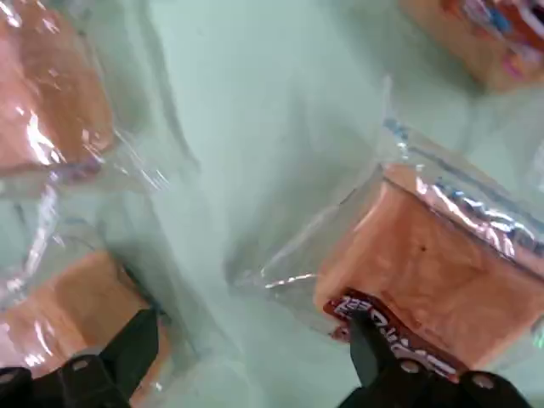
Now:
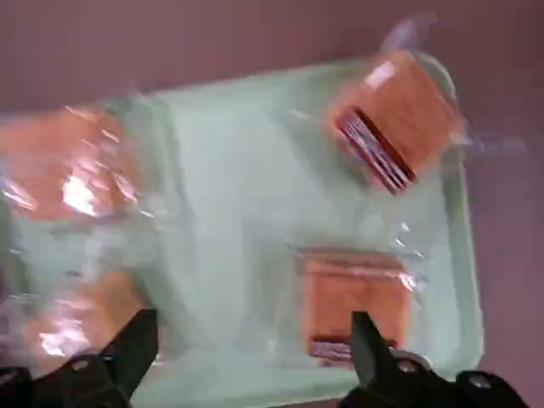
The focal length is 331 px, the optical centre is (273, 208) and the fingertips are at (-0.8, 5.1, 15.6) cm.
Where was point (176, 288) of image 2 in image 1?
[175, 265]
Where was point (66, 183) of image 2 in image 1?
out of view
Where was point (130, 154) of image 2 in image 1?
[83, 64]
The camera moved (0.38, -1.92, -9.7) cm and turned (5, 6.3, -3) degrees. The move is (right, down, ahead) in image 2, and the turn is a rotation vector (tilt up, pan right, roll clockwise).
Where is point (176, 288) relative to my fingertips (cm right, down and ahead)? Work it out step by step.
In image 1: (175, 265)
Lens distortion: small
Corrected for the turn = (175, 265) rotated by (-5, -6.3, 3) degrees = (128, 292)
Shift in x = 128 − 176 = -48 px
Pixels from centre = 128 − 273 = -145 px
Depth = (focal length × move right − pixels from centre × move ahead) ÷ shift = (331 × 0.38 − (-145) × (-9.7)) ÷ (-48) = (125.78 − 1406.5) ÷ (-48) = -1280.72 ÷ (-48) = 26.7 cm
Right of the camera = (x − centre x) × depth ÷ focal length = (176 − 273) × 26.7 ÷ 331 = -7.8 cm
Down from the camera = (y − centre y) × depth ÷ focal length = (288 − 208) × 26.7 ÷ 331 = 6.5 cm
Offset = (right, down, depth) − fingertips = (-7.8, 6.5, 26.7) − (-0.8, 5.1, 15.6) = (-7.0, 1.4, 11.1) cm
Is that point where the fingertips would close? no
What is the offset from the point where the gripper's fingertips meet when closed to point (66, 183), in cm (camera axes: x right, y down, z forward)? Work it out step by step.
In image 1: out of view, so can't triangulate
Estimated depth ≈ 22.5 cm
Right of the camera ≈ -14.2 cm
Down from the camera ≈ -1.8 cm
Offset = (right, down, depth) − fingertips = (-14.2, -1.8, 22.5) − (-0.8, 5.1, 15.6) = (-13.4, -6.9, 6.9) cm
Is that point where the fingertips would close? no
